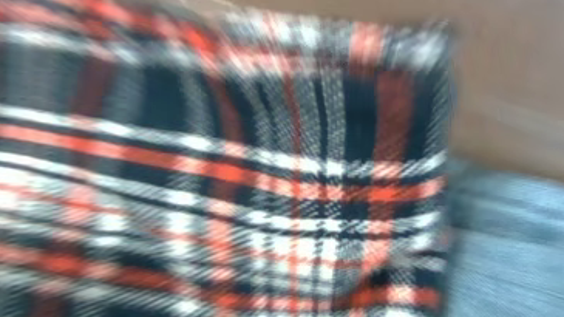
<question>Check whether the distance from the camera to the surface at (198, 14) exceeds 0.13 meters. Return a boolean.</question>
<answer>True</answer>
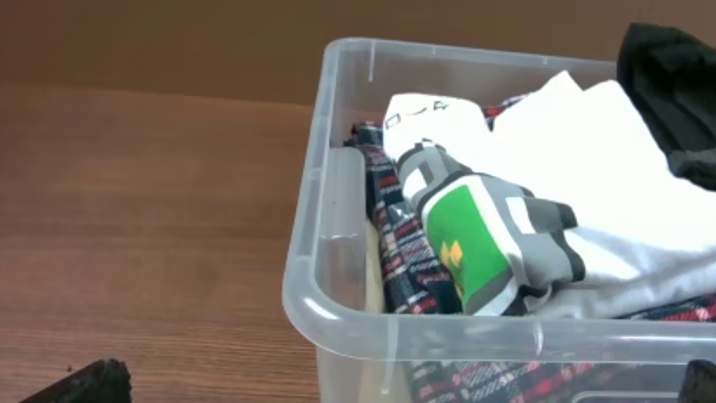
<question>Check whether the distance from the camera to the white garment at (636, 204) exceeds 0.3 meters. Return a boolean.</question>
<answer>False</answer>
